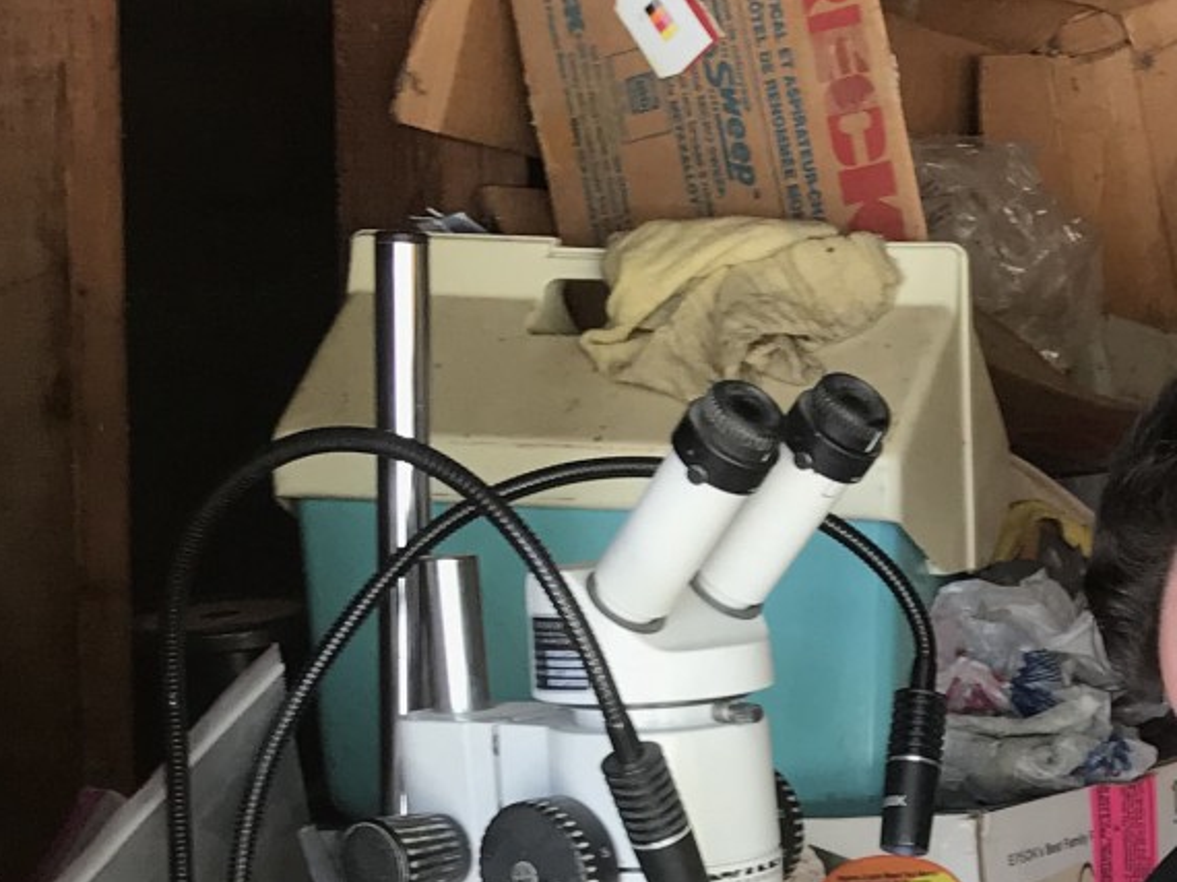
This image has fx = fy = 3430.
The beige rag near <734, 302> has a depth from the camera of 1.921m.
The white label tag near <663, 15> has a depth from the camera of 2.015m.
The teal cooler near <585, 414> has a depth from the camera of 1.945m.
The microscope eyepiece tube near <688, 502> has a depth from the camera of 1.488m.
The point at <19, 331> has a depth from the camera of 2.046m.
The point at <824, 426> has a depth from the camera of 1.475m.
